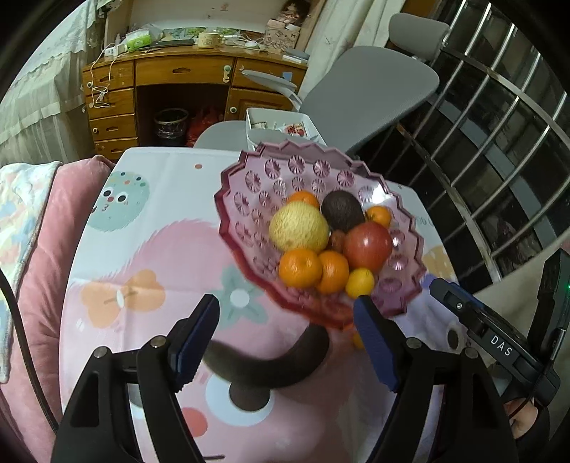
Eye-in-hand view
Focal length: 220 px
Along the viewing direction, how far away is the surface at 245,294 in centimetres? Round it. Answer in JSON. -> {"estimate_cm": 23}
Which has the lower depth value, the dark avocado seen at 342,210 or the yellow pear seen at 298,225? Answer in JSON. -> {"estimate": "yellow pear"}
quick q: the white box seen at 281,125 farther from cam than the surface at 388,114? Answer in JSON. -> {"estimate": true}
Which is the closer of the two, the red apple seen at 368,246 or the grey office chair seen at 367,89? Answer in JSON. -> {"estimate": "red apple"}
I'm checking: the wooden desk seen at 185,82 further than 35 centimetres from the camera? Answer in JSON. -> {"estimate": true}
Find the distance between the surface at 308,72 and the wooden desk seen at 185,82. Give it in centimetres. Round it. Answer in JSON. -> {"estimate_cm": 56}
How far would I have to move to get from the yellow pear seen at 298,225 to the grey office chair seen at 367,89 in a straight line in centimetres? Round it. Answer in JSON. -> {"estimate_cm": 55}
